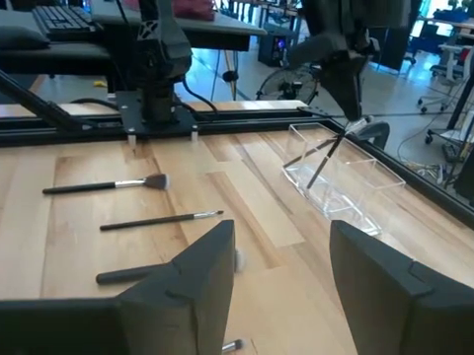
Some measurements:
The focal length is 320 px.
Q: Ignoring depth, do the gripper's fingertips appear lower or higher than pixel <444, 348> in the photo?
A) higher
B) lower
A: A)
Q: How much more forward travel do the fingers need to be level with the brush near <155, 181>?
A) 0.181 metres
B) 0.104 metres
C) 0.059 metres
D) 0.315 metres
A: D)
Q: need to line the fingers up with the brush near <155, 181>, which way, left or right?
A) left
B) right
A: A)
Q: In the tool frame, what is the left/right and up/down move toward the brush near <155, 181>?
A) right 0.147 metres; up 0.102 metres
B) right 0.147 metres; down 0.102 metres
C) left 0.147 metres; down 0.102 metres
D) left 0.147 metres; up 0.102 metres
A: C)
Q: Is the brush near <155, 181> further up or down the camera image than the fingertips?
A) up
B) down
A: A)
